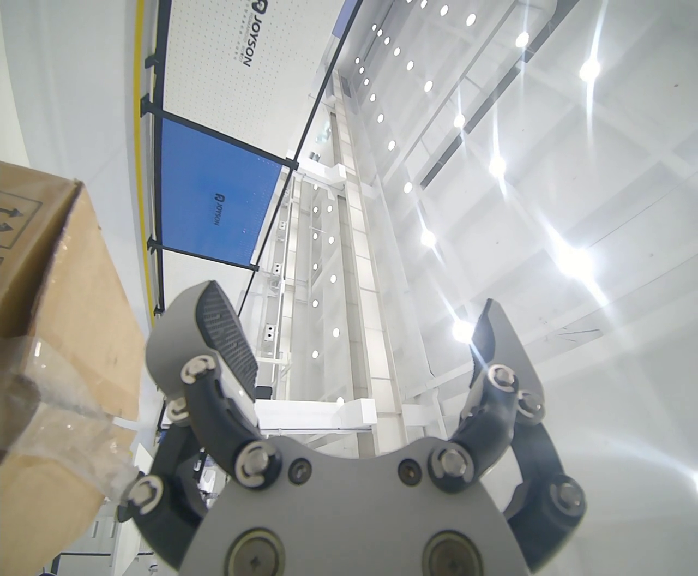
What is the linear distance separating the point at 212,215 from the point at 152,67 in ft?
4.037

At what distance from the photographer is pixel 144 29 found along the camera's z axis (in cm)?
141.3

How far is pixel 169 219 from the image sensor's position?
2.589m

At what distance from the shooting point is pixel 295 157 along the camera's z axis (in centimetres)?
225.5

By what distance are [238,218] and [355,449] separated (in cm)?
762.8

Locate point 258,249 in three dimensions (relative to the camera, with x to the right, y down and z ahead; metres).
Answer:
(-1.151, -0.454, 3.048)

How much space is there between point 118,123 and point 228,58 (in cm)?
82.8

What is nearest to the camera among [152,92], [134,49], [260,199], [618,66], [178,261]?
[134,49]

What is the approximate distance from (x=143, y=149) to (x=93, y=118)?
0.722 m

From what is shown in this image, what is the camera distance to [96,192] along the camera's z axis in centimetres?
155.4

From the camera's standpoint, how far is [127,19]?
4.060 feet

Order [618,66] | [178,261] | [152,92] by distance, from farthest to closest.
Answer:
[618,66]
[178,261]
[152,92]

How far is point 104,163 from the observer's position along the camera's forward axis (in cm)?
154.6

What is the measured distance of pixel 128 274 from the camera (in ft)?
8.015

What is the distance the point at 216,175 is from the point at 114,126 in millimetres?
806

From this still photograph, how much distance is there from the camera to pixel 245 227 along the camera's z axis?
2753mm

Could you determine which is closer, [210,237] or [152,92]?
[152,92]

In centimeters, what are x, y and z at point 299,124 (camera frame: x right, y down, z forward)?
(-44.9, -129.1, 202.1)

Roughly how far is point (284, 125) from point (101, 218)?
147.4cm

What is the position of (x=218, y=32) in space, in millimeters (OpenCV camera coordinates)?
(-870, -1610, 1518)

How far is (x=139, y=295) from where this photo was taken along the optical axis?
2895 millimetres

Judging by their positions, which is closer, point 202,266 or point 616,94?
point 202,266

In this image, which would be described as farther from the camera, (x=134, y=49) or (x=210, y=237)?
(x=210, y=237)
